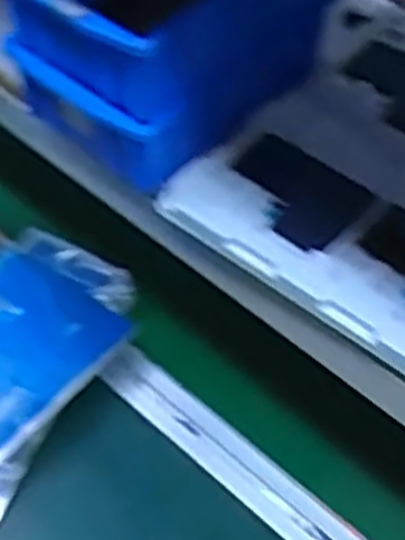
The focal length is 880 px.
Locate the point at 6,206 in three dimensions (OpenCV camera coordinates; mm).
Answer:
(-185, -60, 823)

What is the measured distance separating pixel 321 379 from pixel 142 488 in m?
0.206

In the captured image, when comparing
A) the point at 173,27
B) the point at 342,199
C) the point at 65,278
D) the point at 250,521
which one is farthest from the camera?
the point at 65,278

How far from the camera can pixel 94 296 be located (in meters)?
0.748

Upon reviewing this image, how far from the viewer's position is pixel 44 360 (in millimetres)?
718

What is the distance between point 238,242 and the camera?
1.743 ft

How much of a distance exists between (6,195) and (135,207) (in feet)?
0.916

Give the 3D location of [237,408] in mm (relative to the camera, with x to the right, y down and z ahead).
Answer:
(33, 131, 829)

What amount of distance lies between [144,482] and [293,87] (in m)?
0.324

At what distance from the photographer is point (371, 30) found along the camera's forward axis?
67.2 centimetres

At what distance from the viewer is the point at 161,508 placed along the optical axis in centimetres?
68.7

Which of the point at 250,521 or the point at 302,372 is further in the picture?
the point at 302,372

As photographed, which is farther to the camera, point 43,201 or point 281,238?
point 43,201

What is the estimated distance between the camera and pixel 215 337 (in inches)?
31.77

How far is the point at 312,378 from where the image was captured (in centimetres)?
80.5

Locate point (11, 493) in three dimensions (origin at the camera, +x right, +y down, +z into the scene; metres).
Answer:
(-0.147, 0.173, 0.672)

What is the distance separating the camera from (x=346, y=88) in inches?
24.35

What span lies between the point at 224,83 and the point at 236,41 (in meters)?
0.028

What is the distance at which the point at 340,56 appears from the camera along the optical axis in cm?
63.6

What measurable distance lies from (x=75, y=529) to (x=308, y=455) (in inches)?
9.87

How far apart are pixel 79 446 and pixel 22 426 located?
0.049m

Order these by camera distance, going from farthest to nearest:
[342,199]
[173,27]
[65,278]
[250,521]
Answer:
[65,278] → [250,521] → [342,199] → [173,27]

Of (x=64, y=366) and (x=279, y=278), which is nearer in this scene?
(x=279, y=278)
